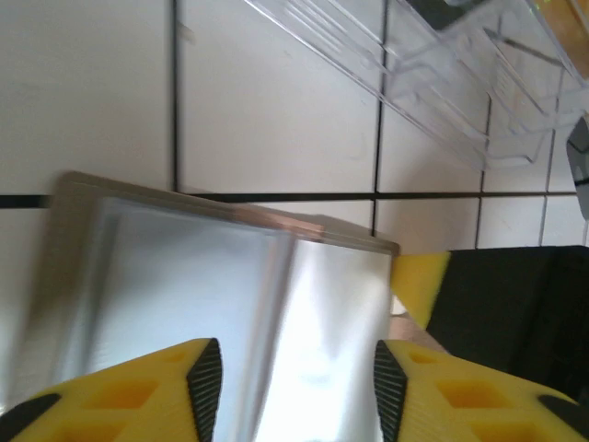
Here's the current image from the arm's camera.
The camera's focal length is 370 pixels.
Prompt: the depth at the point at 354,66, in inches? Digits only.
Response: 6

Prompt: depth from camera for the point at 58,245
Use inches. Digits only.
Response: 4

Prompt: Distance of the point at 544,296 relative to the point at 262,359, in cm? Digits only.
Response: 11

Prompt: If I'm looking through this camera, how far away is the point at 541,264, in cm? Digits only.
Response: 13

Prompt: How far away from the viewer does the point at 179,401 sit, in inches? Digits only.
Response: 3

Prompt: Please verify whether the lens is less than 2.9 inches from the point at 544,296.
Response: No.

